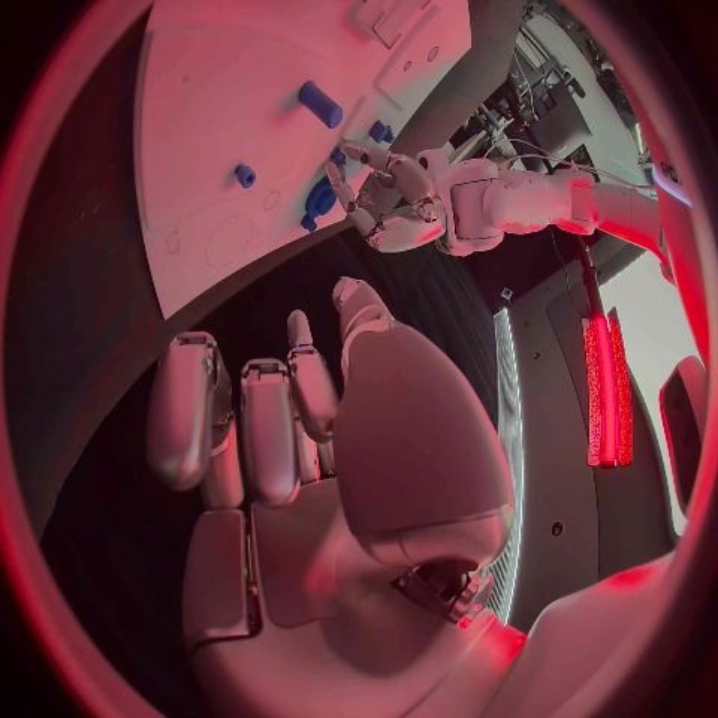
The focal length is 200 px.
Q: Roughly how far is pixel (255, 256) from pixel (190, 247) in the actual scene in cm?
A: roughly 11.9 cm
Q: Roughly how far is pixel (192, 277) from pixel (485, 314) in the actual scene in cm?
A: roughly 331.4 cm
Q: Roughly how far is pixel (468, 314) from pixel (211, 177) in the actual scene in cm?
A: roughly 240.7 cm
Q: Quick one: how much further out is pixel (192, 277) than pixel (190, 247) in cm?
A: roughly 2.9 cm
Q: please estimate depth for pixel (211, 177)
In cm, please.
A: roughly 11.3 cm
Q: How much more remote from the camera is pixel (356, 178) than pixel (255, 256) in cm?
A: roughly 6.0 cm
Q: closer one? pixel (468, 314) / pixel (485, 314)
A: pixel (468, 314)
